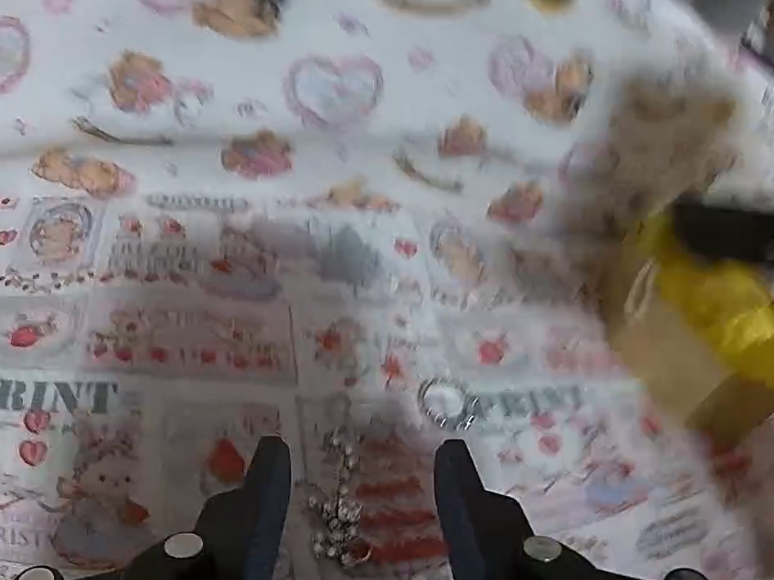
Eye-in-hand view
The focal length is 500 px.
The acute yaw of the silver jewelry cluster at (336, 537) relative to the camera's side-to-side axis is 81°.
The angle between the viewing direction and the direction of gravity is 46°.
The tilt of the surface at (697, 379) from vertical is 1°.
